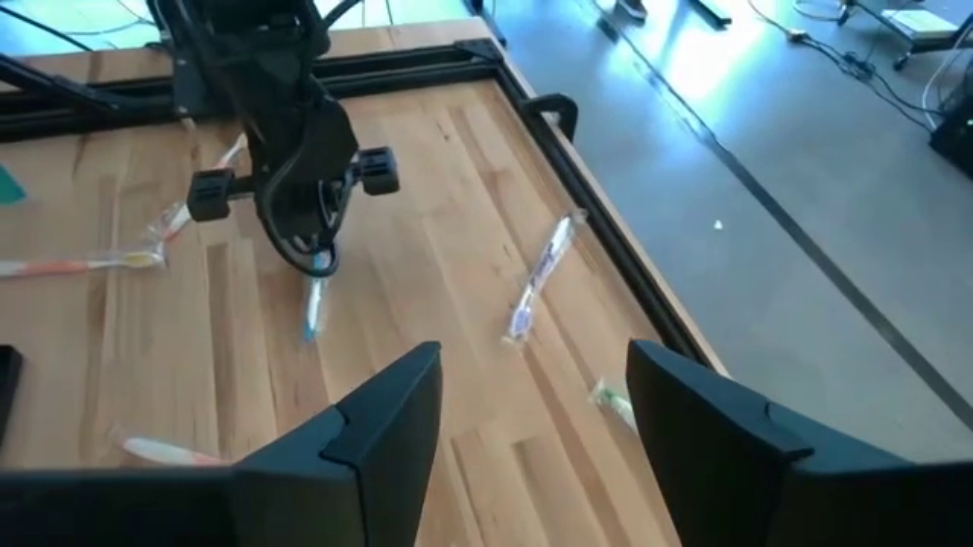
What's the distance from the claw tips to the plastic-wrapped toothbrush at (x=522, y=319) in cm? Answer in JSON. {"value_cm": 37.7}
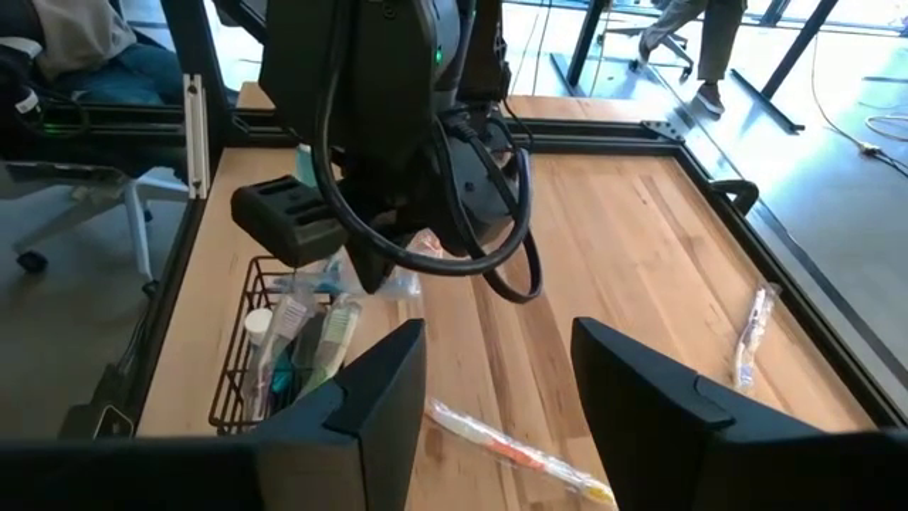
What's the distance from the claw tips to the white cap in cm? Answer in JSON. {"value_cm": 30.5}
